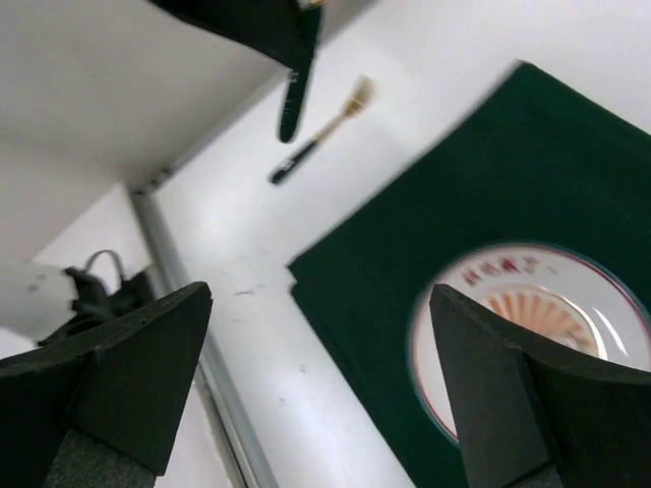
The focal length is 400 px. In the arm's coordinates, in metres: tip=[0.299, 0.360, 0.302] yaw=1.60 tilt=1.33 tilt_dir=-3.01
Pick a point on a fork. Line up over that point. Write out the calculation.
Fork: at (320, 133)
Spot straight below the gripper: (440, 376)
Error right in the picture ≈ -0.129 m
Error up in the picture ≈ 0.328 m
Picture right, in the arm's axes = (cos(yaw), sin(yaw)) = (cos(1.60), sin(1.60)) = (-0.029, 1.000)
Picture up, in the arm's axes = (-sin(yaw), cos(yaw)) = (-1.000, -0.029)
Move = error right · picture right + error up · picture up = -0.129 · (-0.029, 1.000) + 0.328 · (-1.000, -0.029) = (-0.324, -0.139) m
Goal = tip + move = (0.299, 0.360) + (-0.324, -0.139) = (-0.025, 0.221) m
Distance to move = √((-0.324)² + (-0.139)²) = 0.353 m
Already lined up (within 0.02 m)? 0.353 ≥ 0.02, so no
